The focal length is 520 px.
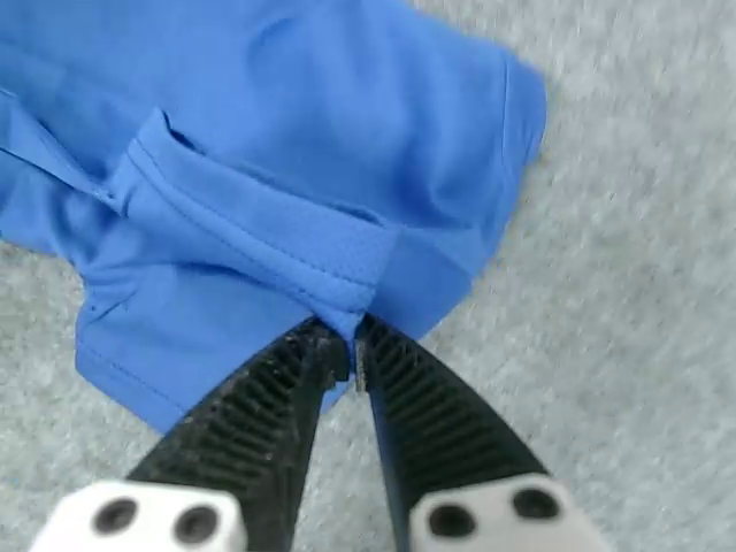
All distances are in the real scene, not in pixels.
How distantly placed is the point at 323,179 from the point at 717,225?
0.218m

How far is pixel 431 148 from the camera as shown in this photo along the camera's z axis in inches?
9.16

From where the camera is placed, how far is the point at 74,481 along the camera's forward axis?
249 mm

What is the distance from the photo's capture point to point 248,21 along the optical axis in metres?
0.225

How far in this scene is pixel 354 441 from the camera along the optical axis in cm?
26.8

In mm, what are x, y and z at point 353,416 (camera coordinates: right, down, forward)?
(-4, 76, 266)

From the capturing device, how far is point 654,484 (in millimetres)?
304

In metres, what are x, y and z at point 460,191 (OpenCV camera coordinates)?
(0.045, -0.035, 0.238)

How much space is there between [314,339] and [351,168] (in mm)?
126

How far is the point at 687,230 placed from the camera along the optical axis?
28.3 cm

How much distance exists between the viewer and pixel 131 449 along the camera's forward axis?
251mm

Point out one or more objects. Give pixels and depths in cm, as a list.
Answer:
- blue shirt [288,148]: 22.9 cm

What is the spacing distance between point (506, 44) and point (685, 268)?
0.156m

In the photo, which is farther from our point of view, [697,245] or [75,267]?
[697,245]

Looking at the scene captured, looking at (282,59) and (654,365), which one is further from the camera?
(654,365)

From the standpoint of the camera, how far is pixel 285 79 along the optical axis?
22.8 cm

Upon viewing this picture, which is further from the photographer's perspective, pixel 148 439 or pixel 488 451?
pixel 148 439

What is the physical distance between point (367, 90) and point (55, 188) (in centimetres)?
13.8
